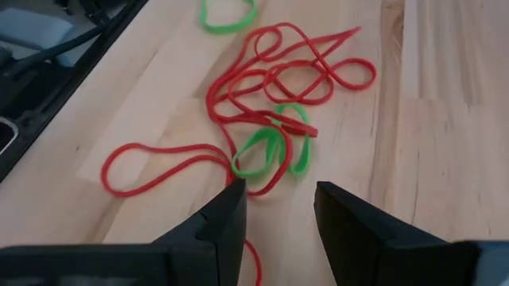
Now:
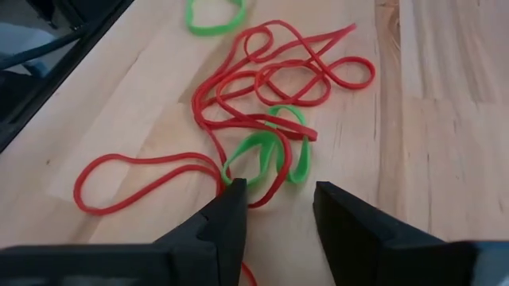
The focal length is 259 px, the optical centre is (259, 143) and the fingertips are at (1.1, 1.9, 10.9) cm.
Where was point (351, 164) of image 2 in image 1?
[348, 158]
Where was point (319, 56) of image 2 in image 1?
[324, 58]
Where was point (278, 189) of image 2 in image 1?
[279, 180]
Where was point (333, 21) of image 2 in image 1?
[339, 22]
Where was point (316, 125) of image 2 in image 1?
[317, 123]
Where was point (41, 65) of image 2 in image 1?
[66, 59]
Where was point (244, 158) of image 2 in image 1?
[251, 151]
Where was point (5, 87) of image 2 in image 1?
[37, 79]
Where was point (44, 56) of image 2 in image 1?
[68, 51]
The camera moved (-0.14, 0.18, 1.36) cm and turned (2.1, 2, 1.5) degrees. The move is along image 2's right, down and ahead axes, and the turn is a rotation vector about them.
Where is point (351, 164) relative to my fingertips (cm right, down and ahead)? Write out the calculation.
In image 1: (348, 158)
Lens distortion: small
Corrected for the turn = (348, 158) rotated by (-2.1, -2, -1.5) degrees = (339, 165)
Parallax in x = 339 − 351 = -12 px
Pixels from centre = 339 − 259 = 80 px
Depth = (focal length × move right − pixels from centre × move ahead) ÷ parallax = (259 × (-0.14) − 80 × 1.36) ÷ (-12) = (-36.26 − 108.8) ÷ (-12) = -145.06 ÷ (-12) = 12.1 cm
Right of the camera = (x − centre x) × depth ÷ focal length = (351 − 259) × 12.1 ÷ 259 = 4.3 cm
Down from the camera = (y − centre y) × depth ÷ focal length = (164 − 143) × 12.1 ÷ 259 = 1.0 cm
Offset = (right, down, depth) − fingertips = (4.3, 1.0, 12.1) − (1.1, 1.9, 10.9) = (3.2, -0.9, 1.2) cm
Between the fingers? maybe
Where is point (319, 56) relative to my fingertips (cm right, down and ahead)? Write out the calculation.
In image 1: (324, 58)
Lens distortion: small, but there's too little parallax to triangulate reliably
Estimated depth ≈ 15.8 cm
Right of the camera = (x − centre x) × depth ÷ focal length = (319 − 259) × 15.8 ÷ 259 = 3.7 cm
Down from the camera = (y − centre y) × depth ÷ focal length = (56 − 143) × 15.8 ÷ 259 = -5.3 cm
Offset = (right, down, depth) − fingertips = (3.7, -5.3, 15.8) − (1.1, 1.9, 10.9) = (2.6, -7.2, 4.9) cm
Between the fingers? no
